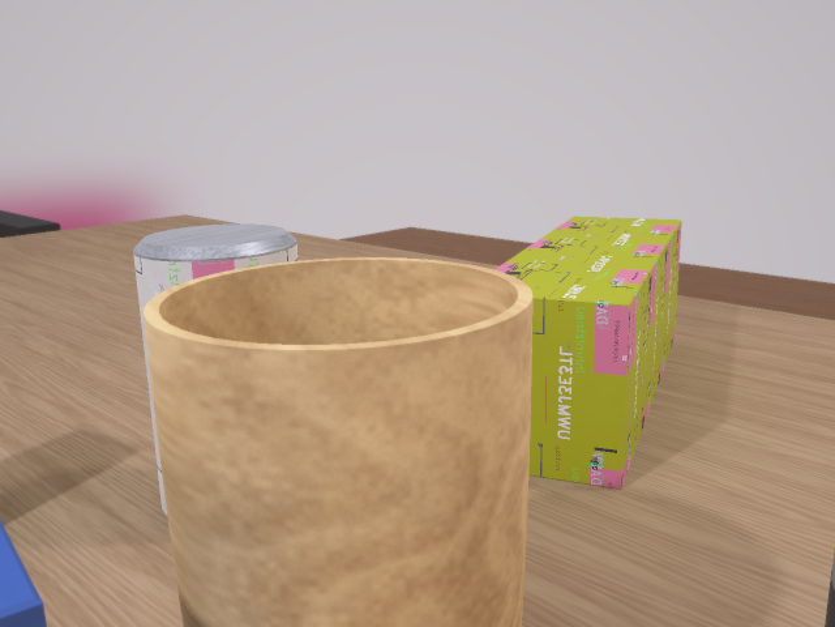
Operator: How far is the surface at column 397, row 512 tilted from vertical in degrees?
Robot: ~1°
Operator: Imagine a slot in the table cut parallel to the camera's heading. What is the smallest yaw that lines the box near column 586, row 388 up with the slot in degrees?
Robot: ~22°
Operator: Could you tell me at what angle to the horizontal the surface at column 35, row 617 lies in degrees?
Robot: ~90°
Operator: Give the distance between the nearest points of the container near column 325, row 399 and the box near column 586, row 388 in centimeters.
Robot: ~13 centimetres
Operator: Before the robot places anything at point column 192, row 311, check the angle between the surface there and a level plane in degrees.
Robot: ~90°
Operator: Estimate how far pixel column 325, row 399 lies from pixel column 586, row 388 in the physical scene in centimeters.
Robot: ~23 centimetres
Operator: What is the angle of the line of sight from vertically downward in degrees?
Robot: ~75°
